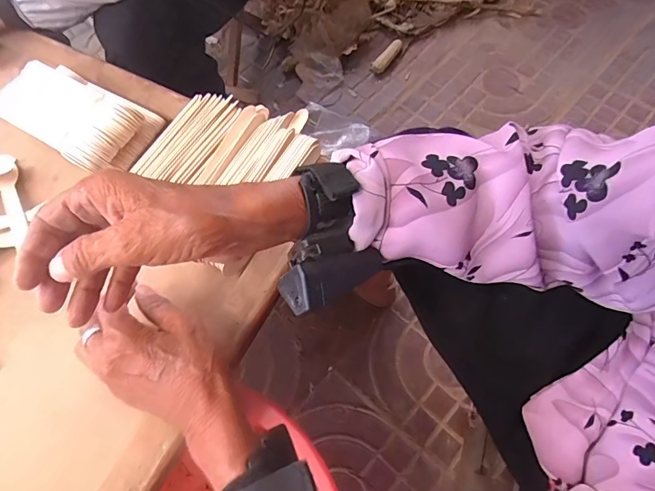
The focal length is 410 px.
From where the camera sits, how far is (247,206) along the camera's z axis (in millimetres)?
232

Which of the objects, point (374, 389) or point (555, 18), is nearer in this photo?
point (374, 389)

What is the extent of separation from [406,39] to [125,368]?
1059mm

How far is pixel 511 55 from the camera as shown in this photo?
3.442 feet

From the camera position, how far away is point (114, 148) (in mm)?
418

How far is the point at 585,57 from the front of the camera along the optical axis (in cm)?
106.8

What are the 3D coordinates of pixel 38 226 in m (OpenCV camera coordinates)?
(-0.165, -0.011, 0.237)

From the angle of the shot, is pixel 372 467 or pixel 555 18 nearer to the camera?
pixel 372 467

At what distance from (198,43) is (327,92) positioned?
1.499 feet

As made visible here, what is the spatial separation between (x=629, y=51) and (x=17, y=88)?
132.4 cm

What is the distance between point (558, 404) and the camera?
0.386 meters

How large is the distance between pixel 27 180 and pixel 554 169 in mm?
507

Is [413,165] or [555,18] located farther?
[555,18]

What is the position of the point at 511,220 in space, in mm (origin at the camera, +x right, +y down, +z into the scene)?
(126, -17, 284)

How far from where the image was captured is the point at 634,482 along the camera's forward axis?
1.047 feet

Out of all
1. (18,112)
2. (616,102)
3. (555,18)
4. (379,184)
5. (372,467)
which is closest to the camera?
(379,184)

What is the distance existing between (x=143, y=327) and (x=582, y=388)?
383 millimetres

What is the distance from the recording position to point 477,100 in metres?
1.021

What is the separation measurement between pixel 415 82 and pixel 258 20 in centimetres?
41.7

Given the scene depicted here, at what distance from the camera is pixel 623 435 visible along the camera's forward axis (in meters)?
0.341

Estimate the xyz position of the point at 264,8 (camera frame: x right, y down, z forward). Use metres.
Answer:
(-0.157, -0.591, 1.028)

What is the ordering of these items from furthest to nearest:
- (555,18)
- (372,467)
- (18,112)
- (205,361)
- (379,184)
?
(555,18)
(372,467)
(18,112)
(205,361)
(379,184)

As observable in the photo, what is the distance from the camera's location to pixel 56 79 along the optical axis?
1.452 ft
